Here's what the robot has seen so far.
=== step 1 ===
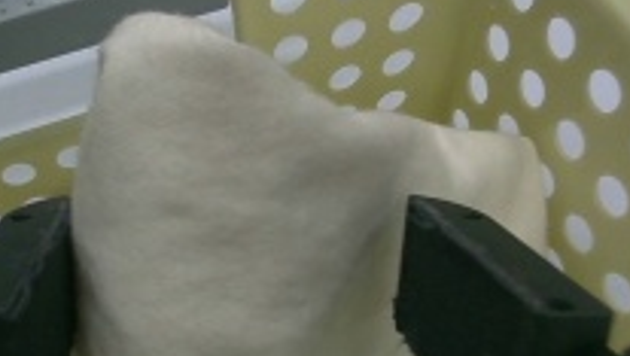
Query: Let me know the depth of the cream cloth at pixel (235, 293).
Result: roughly 8.9cm
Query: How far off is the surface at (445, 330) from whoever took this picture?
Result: roughly 9.3cm
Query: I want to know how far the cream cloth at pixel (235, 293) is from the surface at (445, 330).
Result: roughly 2.9cm
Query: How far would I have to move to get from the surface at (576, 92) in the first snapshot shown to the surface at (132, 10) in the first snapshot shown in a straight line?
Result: roughly 9.5cm
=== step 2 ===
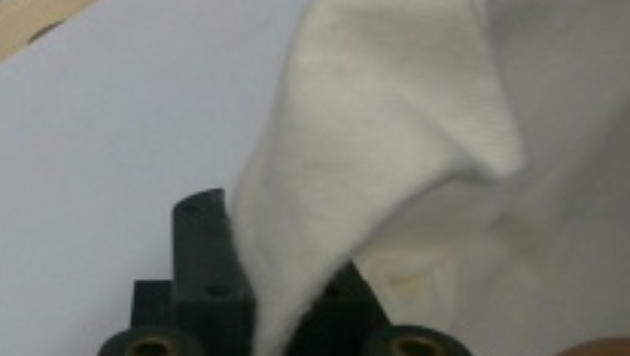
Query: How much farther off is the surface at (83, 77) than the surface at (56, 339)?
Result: roughly 11.1cm
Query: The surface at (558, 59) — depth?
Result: roughly 12.5cm
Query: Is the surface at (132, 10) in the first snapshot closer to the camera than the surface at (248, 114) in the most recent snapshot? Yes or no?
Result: yes
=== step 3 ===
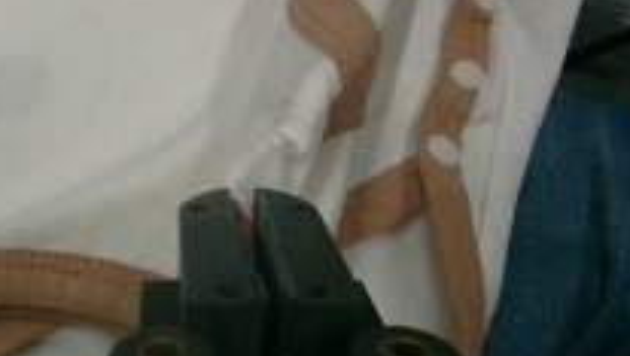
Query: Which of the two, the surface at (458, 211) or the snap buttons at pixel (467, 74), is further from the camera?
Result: the snap buttons at pixel (467, 74)
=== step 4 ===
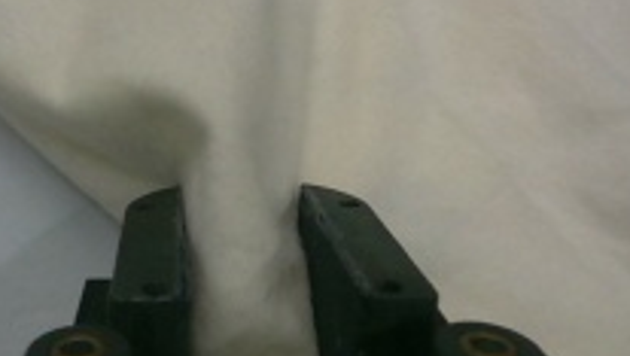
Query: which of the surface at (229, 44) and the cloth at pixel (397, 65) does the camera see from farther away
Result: the cloth at pixel (397, 65)
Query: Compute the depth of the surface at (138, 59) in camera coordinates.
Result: roughly 9.2cm
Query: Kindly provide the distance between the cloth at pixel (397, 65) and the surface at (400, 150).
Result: roughly 1.8cm
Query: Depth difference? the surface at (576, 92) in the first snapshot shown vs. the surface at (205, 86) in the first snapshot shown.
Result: roughly 6.5cm
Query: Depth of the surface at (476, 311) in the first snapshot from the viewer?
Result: roughly 8.6cm
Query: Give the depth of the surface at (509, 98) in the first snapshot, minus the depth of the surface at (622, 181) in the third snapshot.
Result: -9.5cm
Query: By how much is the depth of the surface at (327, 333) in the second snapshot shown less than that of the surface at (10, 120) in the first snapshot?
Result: 13.5cm
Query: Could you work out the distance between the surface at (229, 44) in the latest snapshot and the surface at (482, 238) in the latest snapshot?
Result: roughly 4.7cm
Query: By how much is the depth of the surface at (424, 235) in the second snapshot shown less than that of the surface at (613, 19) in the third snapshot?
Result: 106.8cm
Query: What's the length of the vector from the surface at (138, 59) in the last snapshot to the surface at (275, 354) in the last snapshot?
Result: roughly 4.5cm
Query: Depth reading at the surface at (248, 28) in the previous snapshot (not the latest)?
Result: roughly 18.3cm
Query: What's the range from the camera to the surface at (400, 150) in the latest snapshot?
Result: roughly 10.8cm
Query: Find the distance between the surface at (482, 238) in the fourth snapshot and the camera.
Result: roughly 10.4cm
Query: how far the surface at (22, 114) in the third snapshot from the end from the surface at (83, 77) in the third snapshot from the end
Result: roughly 3.9cm
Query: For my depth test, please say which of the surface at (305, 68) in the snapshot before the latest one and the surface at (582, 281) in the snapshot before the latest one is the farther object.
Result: the surface at (582, 281) in the snapshot before the latest one
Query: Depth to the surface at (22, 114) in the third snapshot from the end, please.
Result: roughly 32.1cm
